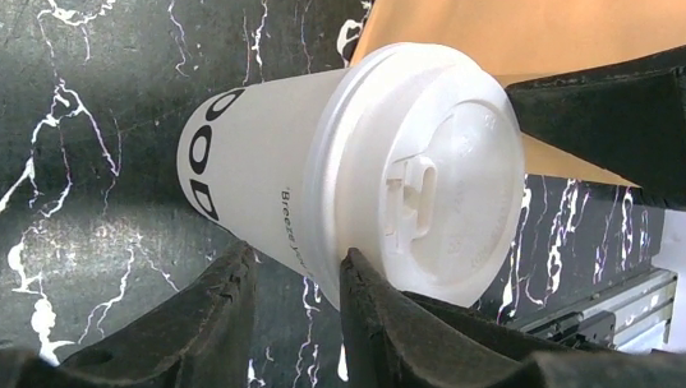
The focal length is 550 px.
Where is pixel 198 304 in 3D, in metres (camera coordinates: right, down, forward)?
(-0.026, 0.020, 0.098)

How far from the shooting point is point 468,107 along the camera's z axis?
0.532 ft

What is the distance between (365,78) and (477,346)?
8.6 cm

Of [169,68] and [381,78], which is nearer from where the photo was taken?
[381,78]

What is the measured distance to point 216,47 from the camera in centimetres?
23.6

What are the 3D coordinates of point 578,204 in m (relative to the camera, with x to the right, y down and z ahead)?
(0.211, 0.010, 0.512)

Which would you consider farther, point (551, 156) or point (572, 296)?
point (572, 296)

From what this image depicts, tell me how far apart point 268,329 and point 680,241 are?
0.636 metres

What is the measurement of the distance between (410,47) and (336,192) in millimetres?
46

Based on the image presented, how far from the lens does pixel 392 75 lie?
15.0 cm

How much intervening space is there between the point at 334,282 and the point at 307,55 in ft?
0.499

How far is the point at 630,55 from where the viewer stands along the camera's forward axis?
0.195 m

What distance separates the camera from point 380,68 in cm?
15.0

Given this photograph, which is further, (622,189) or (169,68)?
(622,189)

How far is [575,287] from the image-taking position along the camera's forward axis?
536 mm

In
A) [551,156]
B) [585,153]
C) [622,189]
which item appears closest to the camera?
[585,153]

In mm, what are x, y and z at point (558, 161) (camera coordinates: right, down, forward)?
(76, -11, 199)

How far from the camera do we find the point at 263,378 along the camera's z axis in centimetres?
28.2

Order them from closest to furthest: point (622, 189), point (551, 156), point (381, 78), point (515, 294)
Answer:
point (381, 78)
point (551, 156)
point (515, 294)
point (622, 189)

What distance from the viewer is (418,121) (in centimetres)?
14.6

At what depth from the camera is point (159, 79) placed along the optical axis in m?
0.220

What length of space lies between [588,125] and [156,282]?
17.5 centimetres

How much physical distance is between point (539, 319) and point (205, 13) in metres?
0.396
